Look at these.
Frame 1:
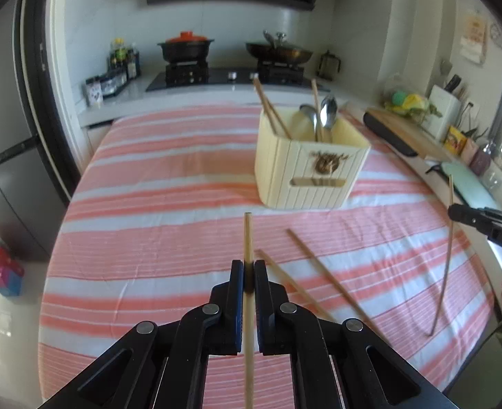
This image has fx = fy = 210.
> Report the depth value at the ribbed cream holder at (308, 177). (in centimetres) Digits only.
29.8
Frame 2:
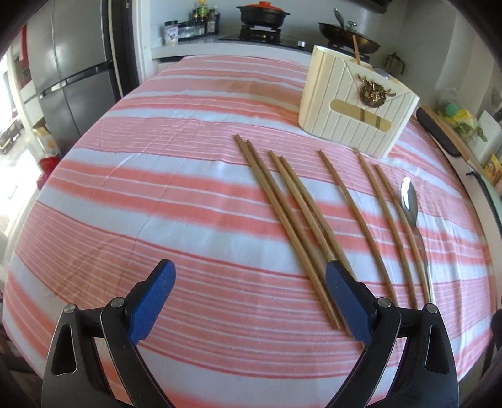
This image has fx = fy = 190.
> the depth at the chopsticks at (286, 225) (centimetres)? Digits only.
16.6
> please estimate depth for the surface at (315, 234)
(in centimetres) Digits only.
16.4
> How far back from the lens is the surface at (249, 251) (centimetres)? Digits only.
15.1
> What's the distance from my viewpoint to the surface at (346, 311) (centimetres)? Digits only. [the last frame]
7.8
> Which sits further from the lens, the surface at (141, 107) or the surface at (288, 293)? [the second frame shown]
surface at (141, 107)
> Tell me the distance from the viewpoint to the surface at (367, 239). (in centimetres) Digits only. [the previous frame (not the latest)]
31.1
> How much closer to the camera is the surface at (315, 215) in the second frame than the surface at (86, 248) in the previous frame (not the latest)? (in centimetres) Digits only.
7.1
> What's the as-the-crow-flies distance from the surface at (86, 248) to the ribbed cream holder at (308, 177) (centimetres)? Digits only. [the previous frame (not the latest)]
35.2
